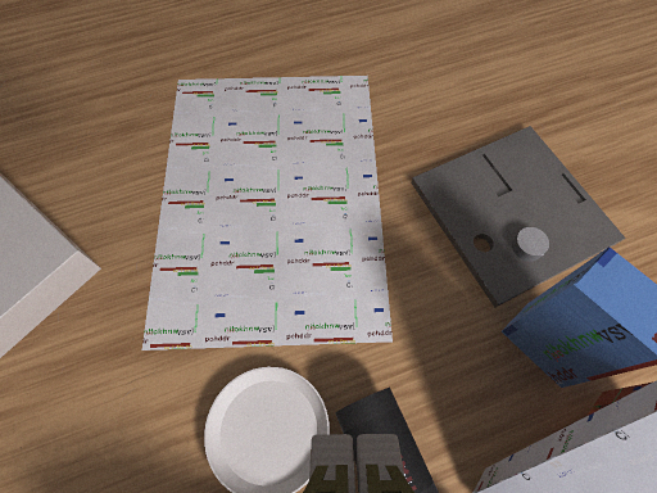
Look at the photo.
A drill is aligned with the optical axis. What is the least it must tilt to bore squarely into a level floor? about 24°
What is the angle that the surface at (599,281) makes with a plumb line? about 90°
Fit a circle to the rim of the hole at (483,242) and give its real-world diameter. about 1.8 centimetres
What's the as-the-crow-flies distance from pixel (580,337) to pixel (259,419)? about 23.9 centimetres
